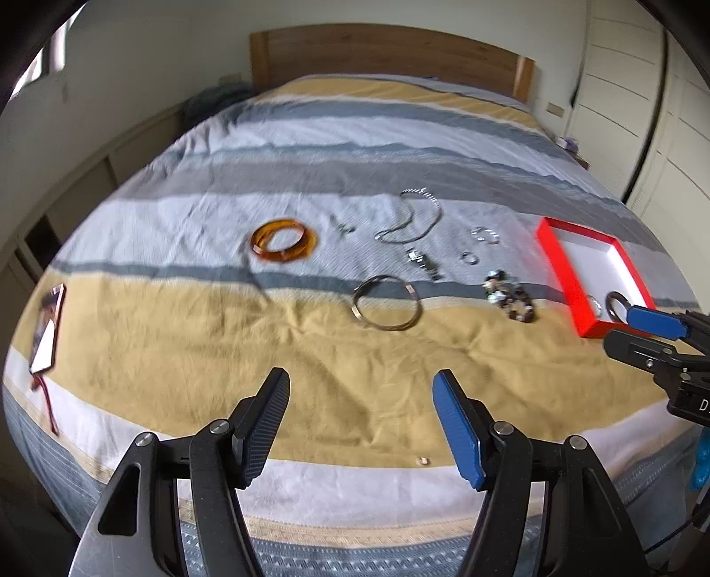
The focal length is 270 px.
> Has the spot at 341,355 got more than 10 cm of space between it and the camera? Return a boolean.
True
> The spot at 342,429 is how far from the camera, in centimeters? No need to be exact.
Approximately 20 cm
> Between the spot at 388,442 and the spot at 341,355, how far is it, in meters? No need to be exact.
Approximately 0.08 m
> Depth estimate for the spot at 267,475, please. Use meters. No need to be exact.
Approximately 0.17 m
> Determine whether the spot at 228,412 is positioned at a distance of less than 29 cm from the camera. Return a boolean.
True
